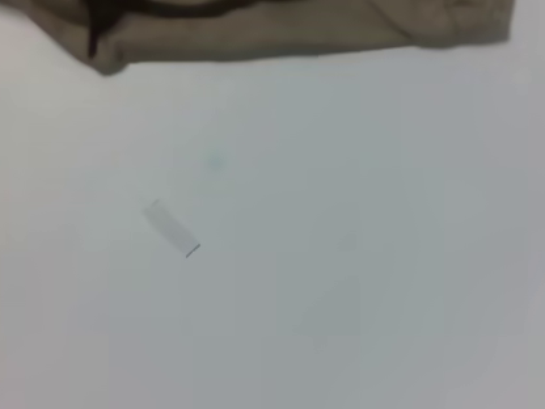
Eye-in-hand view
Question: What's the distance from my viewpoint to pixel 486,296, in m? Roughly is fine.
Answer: approximately 0.39 meters

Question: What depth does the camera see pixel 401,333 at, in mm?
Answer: approximately 388 millimeters

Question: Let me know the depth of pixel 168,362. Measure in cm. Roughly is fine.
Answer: approximately 38 centimeters

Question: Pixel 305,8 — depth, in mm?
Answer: approximately 390 millimeters

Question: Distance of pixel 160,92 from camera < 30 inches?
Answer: yes

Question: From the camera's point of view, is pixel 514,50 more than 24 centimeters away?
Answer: yes

